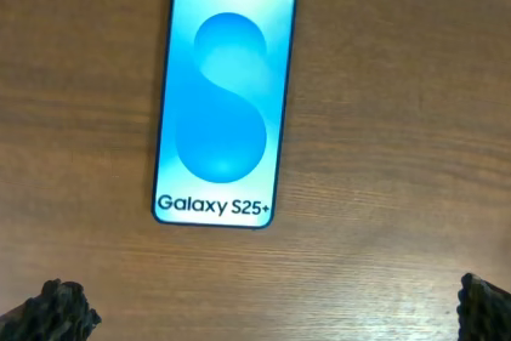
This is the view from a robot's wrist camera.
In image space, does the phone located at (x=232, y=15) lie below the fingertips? no
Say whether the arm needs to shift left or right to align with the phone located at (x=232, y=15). left
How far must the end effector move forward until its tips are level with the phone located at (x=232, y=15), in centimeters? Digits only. 19
